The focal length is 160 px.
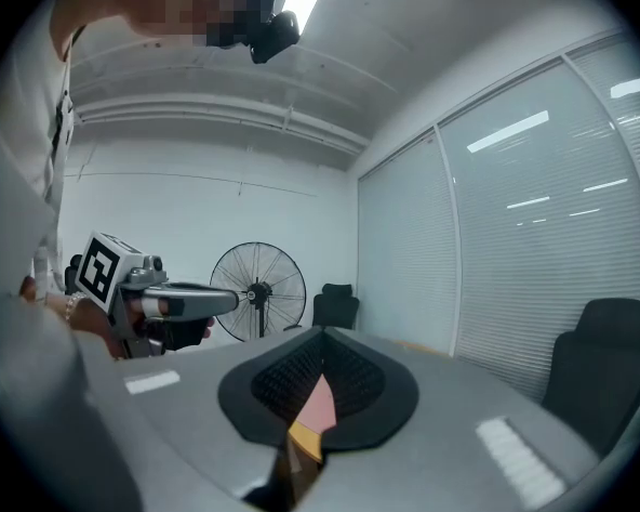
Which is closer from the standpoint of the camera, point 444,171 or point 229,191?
point 444,171

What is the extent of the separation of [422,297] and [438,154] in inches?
41.99

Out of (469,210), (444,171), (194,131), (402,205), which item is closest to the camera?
(469,210)

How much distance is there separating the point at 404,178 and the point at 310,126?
1.09m

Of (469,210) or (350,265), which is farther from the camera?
(350,265)

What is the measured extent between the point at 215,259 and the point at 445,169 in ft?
7.06

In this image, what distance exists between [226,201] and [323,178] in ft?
4.08

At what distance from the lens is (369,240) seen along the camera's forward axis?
5.565 feet

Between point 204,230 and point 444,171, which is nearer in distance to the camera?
point 444,171

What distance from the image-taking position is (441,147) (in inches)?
34.36

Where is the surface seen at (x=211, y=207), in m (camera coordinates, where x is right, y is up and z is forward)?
(-1.176, 0.512, 1.531)

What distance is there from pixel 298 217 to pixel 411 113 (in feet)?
5.25

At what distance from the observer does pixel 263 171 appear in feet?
5.76

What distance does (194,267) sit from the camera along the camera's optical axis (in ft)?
4.69

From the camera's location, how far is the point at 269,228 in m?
1.74

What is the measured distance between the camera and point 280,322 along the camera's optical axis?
1224mm

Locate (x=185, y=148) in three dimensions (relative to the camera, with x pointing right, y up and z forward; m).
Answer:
(-1.655, 1.276, 1.420)

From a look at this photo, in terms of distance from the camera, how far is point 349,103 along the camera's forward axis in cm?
153.0

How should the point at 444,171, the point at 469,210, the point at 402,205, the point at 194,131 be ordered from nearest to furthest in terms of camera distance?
the point at 469,210, the point at 444,171, the point at 402,205, the point at 194,131

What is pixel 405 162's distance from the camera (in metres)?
1.22

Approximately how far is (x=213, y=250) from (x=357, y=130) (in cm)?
236.4

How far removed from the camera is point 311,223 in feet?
6.26

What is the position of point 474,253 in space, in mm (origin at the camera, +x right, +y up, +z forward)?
(879, 0, 722)
